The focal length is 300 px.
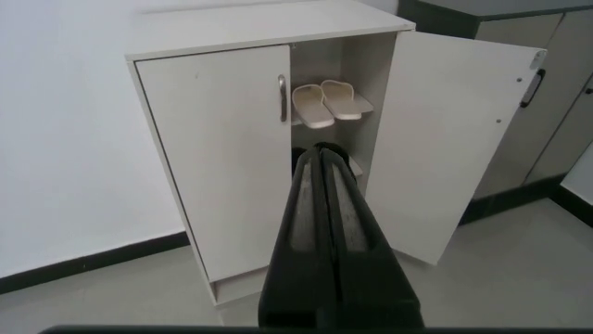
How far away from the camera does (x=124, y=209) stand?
2.922 ft

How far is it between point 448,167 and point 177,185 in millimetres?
557

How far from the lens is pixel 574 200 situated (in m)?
1.226

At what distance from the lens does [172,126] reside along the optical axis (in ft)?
1.614

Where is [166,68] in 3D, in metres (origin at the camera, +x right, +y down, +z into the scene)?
(-0.186, -0.146, 0.437)

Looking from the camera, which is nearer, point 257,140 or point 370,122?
point 257,140

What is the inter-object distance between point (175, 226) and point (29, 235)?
37.9 cm

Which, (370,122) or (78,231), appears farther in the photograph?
(78,231)

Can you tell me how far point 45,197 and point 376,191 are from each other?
0.861 metres

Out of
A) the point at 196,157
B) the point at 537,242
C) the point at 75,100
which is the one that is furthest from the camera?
the point at 537,242

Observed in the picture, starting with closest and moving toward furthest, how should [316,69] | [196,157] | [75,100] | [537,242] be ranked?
[196,157]
[75,100]
[316,69]
[537,242]

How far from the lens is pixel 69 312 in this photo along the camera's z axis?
2.902ft

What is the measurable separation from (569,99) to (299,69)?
0.777 m

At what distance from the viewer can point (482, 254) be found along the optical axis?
1.048 metres

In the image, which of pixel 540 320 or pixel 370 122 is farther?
pixel 540 320

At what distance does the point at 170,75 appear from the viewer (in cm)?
44.5

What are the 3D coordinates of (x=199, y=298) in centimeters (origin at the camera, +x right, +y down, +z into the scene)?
(-28.9, 38.5, 91.5)

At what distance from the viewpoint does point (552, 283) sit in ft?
3.207

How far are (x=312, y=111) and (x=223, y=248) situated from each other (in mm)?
378

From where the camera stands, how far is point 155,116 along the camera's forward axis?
0.473 metres

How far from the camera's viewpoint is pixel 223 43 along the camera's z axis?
44.2cm

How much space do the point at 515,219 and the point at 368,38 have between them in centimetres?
97.9

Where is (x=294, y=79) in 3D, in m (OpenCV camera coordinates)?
(-0.004, -0.245, 0.821)
